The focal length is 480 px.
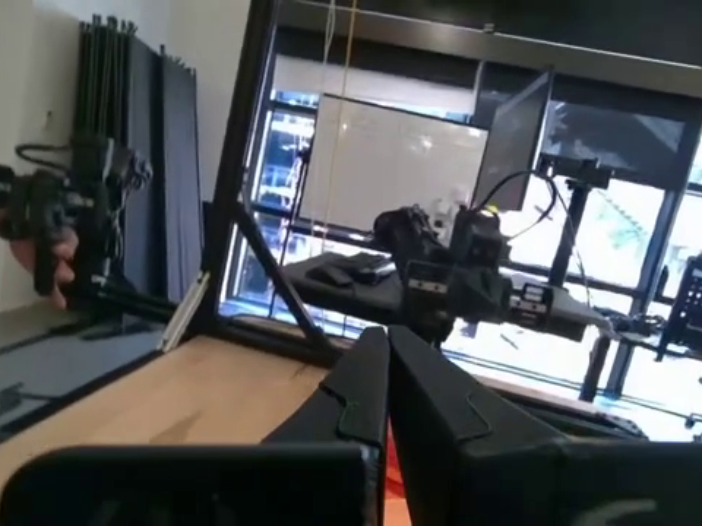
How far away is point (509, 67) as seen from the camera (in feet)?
11.24

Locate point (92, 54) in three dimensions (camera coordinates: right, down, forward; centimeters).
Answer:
(-156.6, -126.2, 283.1)

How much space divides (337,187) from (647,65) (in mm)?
2305

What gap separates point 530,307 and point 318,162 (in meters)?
3.07

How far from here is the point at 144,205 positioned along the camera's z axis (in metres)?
3.03

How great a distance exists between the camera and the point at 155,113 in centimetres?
304.9

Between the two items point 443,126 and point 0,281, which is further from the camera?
point 443,126

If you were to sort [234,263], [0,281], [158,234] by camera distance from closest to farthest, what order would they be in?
[234,263]
[0,281]
[158,234]

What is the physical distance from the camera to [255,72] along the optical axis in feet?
2.48

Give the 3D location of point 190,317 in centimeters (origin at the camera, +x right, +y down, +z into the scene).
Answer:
(-26.1, 8.9, 76.8)

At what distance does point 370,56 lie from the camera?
11.713 feet

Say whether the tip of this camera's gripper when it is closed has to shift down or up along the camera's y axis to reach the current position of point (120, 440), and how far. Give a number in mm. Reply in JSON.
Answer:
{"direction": "down", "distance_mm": 158}

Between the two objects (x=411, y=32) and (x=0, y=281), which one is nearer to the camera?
(x=0, y=281)

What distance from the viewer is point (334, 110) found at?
3.48 m

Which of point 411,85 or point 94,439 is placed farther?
point 411,85

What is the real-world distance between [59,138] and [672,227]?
412.8 cm

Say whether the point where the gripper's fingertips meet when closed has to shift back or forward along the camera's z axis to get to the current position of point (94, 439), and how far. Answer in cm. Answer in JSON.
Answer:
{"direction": "forward", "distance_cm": 35.0}

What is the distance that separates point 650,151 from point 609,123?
1.141 feet

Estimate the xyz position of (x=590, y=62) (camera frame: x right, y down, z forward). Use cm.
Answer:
(167.6, -141.1, 332.8)

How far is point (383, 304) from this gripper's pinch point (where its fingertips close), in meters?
0.99

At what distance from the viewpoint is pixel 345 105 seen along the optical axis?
346.7 cm

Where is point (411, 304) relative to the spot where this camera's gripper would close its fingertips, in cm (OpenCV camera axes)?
(6.7, 3.4, 49.3)

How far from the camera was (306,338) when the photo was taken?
31.43 inches

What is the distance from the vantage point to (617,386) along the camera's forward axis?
3493 mm

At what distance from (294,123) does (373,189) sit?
824 millimetres

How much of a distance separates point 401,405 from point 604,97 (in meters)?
4.02

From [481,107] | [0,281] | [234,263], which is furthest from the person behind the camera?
[481,107]
